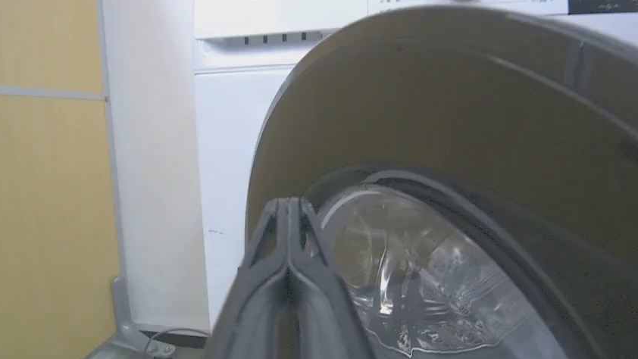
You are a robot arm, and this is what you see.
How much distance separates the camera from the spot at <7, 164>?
727 mm

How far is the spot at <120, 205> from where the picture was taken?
1059 mm

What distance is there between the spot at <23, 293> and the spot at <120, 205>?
355 mm

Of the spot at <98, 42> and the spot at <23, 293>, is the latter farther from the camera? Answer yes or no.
no

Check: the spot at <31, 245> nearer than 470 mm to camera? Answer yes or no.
no

